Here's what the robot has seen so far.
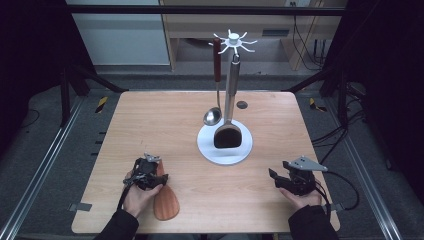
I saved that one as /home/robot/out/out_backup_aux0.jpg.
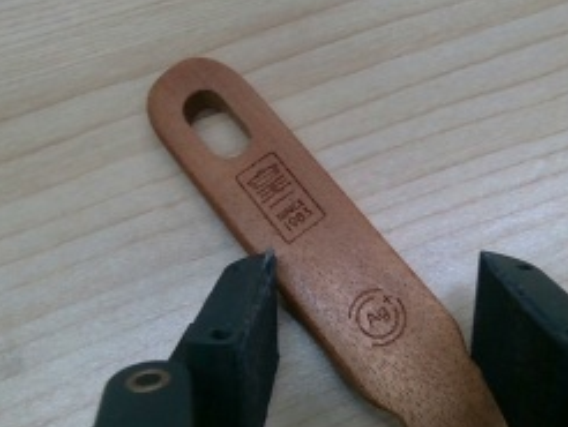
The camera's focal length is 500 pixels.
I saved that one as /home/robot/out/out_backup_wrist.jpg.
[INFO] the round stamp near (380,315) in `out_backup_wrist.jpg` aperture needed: 0.011 m.
